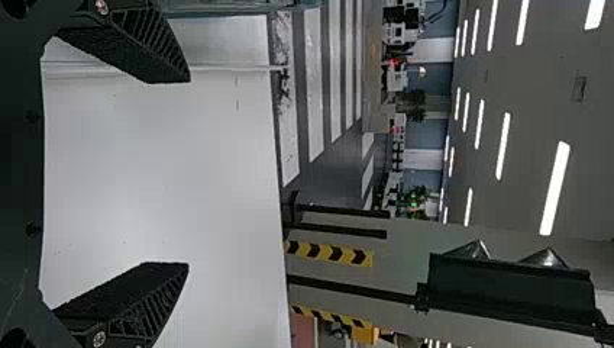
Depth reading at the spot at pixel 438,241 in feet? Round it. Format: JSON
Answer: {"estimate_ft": 9}
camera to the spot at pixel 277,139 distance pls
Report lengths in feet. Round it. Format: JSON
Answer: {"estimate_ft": 8}
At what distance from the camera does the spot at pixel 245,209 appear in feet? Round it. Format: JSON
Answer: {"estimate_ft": 2}
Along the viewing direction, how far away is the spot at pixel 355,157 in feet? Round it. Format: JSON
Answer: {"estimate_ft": 20}
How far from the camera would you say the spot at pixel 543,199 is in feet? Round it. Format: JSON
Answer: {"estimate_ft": 13}
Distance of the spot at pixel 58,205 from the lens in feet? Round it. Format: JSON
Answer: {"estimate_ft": 1}
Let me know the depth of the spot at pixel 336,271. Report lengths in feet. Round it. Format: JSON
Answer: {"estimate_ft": 9}
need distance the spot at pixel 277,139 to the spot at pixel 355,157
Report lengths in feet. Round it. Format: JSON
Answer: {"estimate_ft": 12}
